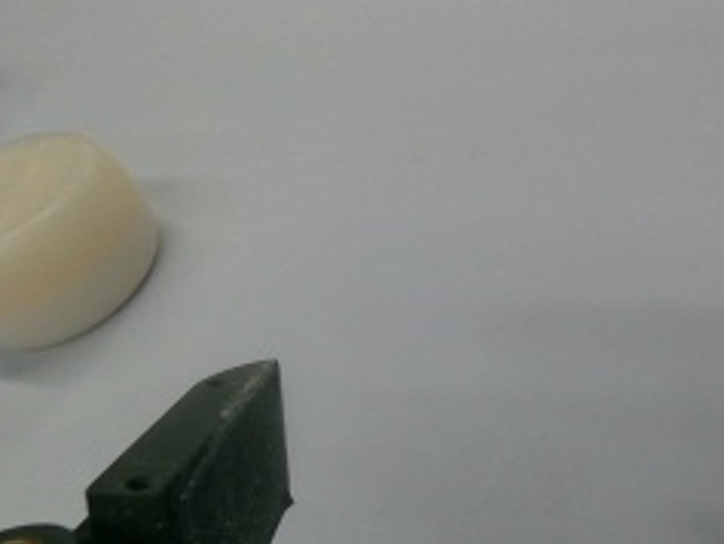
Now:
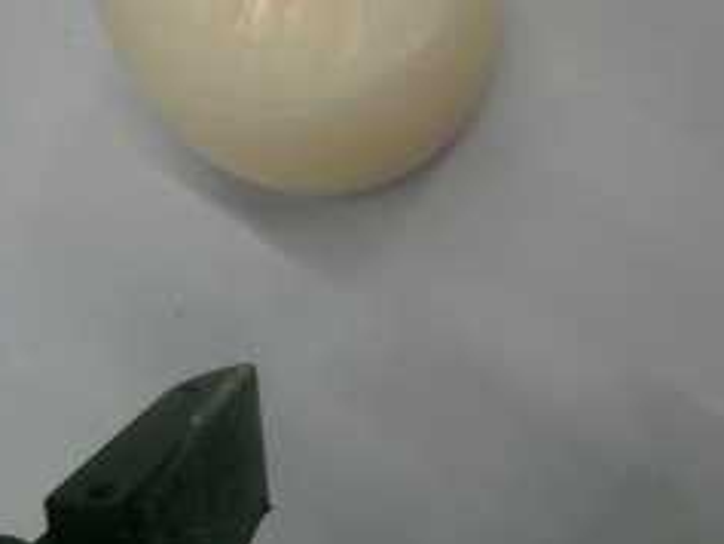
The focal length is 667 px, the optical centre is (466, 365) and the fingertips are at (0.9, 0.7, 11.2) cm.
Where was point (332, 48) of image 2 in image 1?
[35, 176]
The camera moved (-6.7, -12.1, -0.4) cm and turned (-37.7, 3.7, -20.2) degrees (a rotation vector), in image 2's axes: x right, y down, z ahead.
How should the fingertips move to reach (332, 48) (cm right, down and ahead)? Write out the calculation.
Match in image 1: (35, 176)
Lens distortion: small
With the camera's turn undone = (35, 176) rotated by (37.7, -3.7, 20.2) degrees = (-127, -943)
Shift in y = -943 - 48 = -991 px
Pixels from centre = -943 - 365 = -1308 px
Depth = (focal length * move down - pixels from centre * move ahead) / shift = (667 * (-12.1) - (-1308) * (-0.4)) / (-991) = (-8070.7 - 523.2) / (-991) = -8593.9 / (-991) = 8.7 cm
Right of the camera = (x - centre x) * depth / focal length = (332 - 466) * 8.7 / 667 = -1.7 cm
Down from the camera = (y - centre y) * depth / focal length = (48 - 365) * 8.7 / 667 = -4.1 cm
From the fingertips = (right, down, depth) - fingertips = (-1.7, -4.1, 8.7) - (0.9, 0.7, 11.2) = (-2.6, -4.8, -2.5) cm
Between the fingers? no
